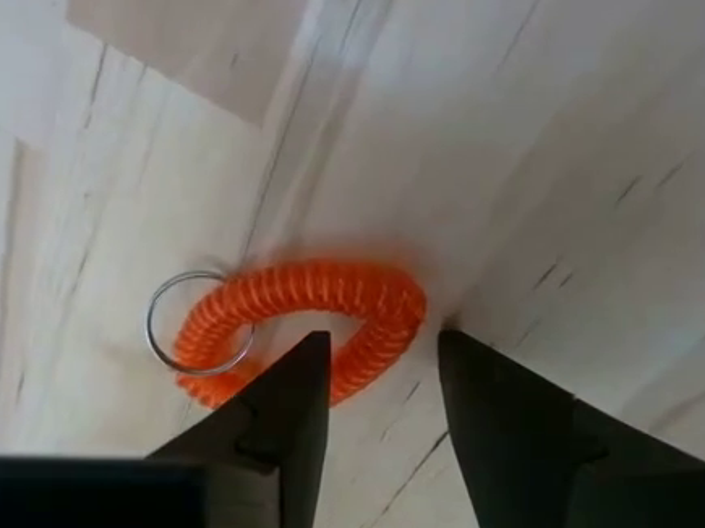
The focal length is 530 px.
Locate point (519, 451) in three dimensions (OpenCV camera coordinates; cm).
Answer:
(2.2, 2.5, 7.2)

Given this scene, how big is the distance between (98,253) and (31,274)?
0.072 ft

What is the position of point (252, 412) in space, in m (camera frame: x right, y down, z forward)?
(-0.014, 0.020, 0.071)

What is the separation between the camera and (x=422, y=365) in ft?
0.340

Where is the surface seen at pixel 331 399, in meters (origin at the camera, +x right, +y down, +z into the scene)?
(-0.004, 0.027, 0.106)

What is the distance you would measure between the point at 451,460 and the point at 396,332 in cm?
3.7

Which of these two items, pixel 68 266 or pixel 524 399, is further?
pixel 68 266

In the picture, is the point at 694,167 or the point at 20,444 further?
the point at 20,444

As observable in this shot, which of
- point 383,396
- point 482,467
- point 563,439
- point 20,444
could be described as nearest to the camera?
point 563,439

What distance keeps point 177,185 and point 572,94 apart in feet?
0.225

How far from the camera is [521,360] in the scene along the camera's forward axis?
9.8cm

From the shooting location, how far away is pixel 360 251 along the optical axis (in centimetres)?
9.5

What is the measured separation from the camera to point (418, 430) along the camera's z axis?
112 millimetres

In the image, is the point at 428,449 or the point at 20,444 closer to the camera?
the point at 428,449

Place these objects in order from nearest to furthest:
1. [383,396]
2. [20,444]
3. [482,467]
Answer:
1. [482,467]
2. [383,396]
3. [20,444]

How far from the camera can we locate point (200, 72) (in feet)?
0.286

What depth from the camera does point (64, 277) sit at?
0.117m

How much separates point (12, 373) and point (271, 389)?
3.97 inches

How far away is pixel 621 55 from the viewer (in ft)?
0.237

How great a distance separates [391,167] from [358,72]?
1.6 cm

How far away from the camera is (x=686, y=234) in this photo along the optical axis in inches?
3.21

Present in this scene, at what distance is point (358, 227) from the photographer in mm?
93
